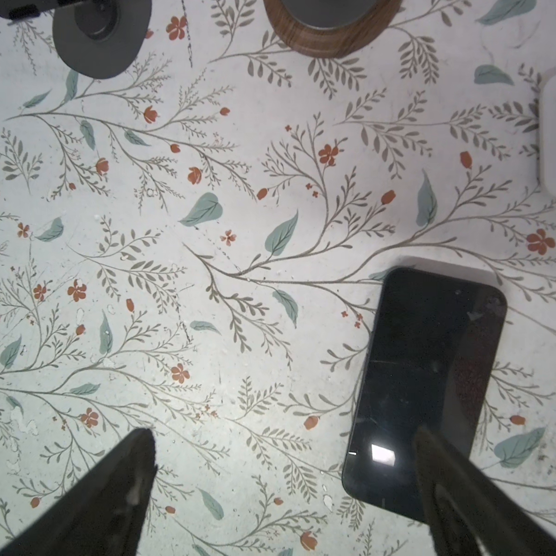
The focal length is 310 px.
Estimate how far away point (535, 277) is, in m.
0.188
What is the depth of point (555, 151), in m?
0.178
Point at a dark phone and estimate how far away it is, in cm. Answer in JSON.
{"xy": [439, 315], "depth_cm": 19.0}
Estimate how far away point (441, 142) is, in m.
0.195
